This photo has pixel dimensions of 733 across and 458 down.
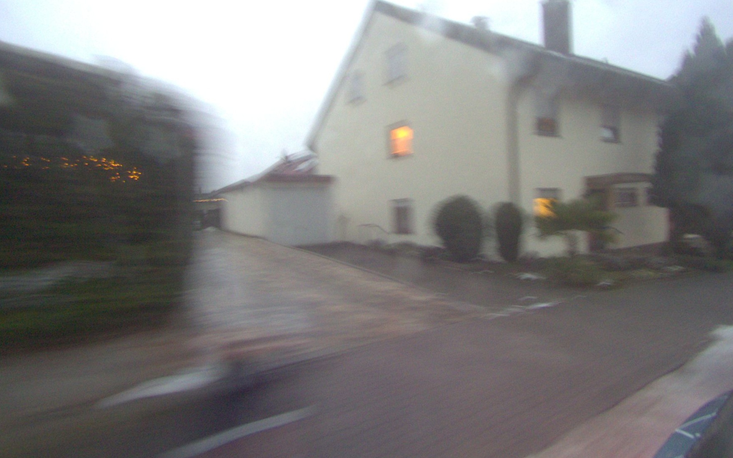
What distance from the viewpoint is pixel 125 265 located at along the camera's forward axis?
335 centimetres

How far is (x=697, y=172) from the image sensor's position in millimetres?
12680

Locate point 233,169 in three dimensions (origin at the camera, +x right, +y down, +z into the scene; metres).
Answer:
(-1.57, -0.68, 4.88)

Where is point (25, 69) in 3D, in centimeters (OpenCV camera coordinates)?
(-234, -105, 277)

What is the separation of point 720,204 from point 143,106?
15.8 m

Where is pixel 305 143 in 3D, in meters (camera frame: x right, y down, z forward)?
(-3.32, -4.51, 22.66)

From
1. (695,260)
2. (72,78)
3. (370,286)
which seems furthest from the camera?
(695,260)

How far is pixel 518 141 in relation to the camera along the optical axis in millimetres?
11977

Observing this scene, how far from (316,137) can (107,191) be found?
1921 centimetres

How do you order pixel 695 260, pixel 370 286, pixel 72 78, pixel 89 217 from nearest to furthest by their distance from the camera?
pixel 72 78, pixel 89 217, pixel 370 286, pixel 695 260

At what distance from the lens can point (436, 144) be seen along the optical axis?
14223mm

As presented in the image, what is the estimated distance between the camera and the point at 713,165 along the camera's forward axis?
12526mm

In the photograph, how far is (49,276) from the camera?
300 cm

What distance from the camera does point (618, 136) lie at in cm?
1479

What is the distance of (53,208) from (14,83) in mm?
835

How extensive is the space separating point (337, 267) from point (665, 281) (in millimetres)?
7432

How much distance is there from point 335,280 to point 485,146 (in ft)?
22.6

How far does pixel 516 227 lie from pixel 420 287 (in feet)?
12.1

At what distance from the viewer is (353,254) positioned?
12580 mm

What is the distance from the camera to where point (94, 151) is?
322cm

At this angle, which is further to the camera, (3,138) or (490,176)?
(490,176)

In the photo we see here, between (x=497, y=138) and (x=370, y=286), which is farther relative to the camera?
(x=497, y=138)

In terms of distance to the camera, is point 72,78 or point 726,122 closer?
point 72,78
